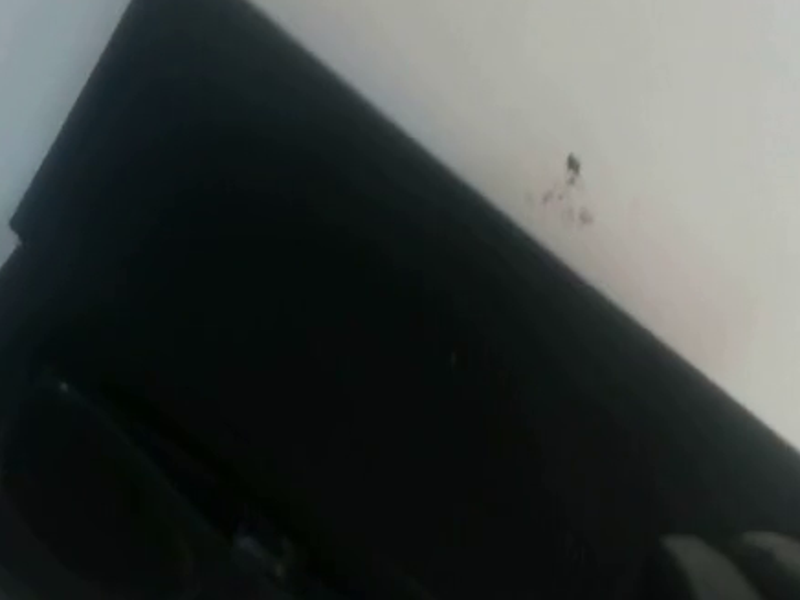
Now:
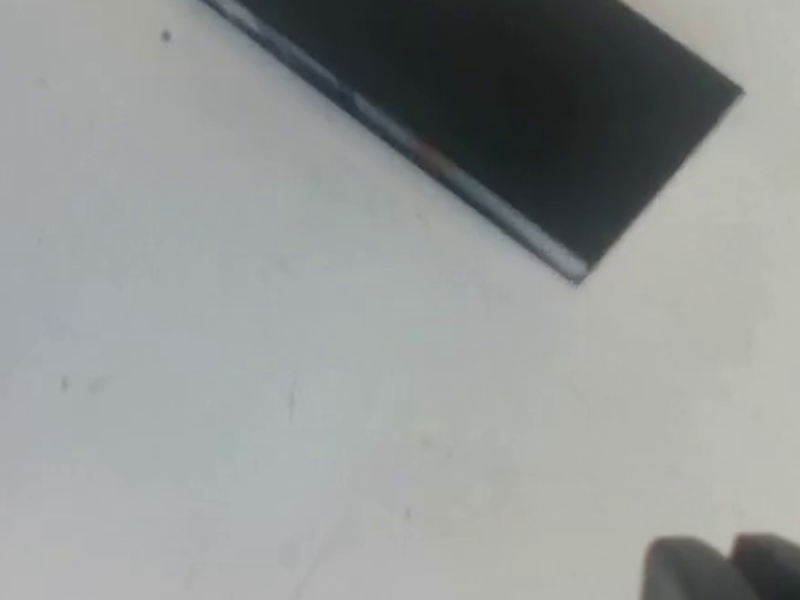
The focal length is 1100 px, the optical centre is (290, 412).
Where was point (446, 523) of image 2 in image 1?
out of view
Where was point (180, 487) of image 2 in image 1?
out of view
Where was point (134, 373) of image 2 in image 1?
out of view
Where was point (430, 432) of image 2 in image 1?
out of view
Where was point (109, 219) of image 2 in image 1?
out of view
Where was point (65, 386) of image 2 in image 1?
out of view
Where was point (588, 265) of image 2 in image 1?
out of view
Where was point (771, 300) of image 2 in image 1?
out of view
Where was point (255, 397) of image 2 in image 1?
out of view
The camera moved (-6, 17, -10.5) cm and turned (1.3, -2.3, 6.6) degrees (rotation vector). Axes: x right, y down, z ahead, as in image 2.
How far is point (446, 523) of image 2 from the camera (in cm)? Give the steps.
In image 1: out of view, so can't triangulate
Depth by eye: about 35.8 cm
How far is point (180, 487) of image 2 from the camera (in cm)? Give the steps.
In image 1: out of view, so can't triangulate
Depth by eye: about 37.1 cm
